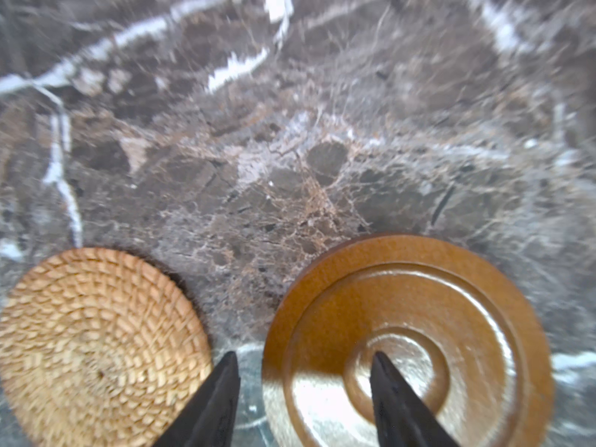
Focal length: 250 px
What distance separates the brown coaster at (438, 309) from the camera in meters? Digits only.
0.095
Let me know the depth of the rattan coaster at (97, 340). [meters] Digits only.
0.117
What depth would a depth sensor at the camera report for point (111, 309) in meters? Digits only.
0.115
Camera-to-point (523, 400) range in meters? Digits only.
0.091
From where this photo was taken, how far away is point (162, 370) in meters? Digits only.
0.113
